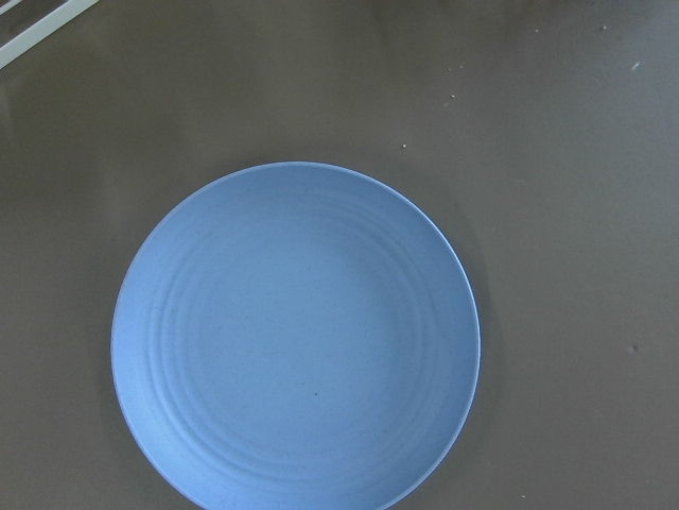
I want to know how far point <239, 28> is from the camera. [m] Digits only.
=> 0.340
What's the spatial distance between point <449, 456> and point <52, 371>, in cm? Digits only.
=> 26.6
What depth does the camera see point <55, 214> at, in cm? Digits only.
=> 32.8
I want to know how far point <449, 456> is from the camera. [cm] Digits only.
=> 32.4
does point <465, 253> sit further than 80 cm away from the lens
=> no
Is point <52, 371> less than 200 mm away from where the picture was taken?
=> no
